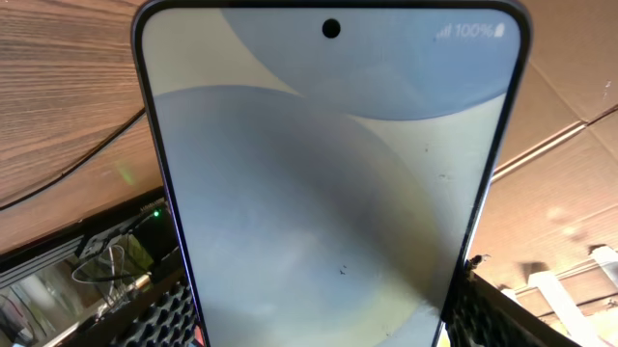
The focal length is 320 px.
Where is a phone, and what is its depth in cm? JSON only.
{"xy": [329, 104], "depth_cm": 6.7}
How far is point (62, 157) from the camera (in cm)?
27.5
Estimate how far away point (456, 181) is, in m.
0.073
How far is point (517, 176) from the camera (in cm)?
75.8
